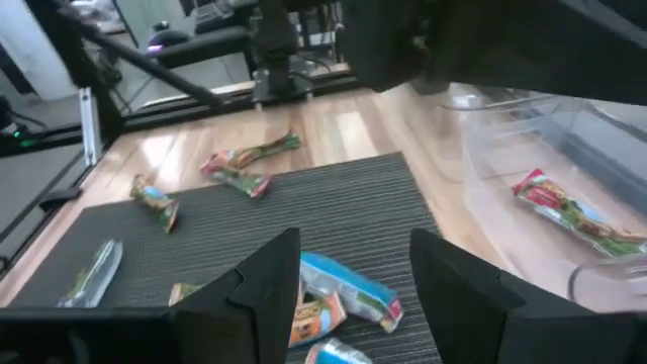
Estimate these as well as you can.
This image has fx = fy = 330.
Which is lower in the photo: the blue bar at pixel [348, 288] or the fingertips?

The blue bar at pixel [348, 288] is lower in the photo.

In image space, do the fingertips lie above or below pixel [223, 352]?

The fingertips appear above pixel [223, 352] in the photo.

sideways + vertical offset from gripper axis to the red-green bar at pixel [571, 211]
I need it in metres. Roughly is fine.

The sideways and vertical offset from the gripper's axis to the red-green bar at pixel [571, 211] is 0.23 metres to the right and 0.08 metres down.

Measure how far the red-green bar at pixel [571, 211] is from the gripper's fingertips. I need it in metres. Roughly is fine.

The fingertips are 0.31 metres from the red-green bar at pixel [571, 211].

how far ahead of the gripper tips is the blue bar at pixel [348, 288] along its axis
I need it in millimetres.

The blue bar at pixel [348, 288] is 140 millimetres ahead.

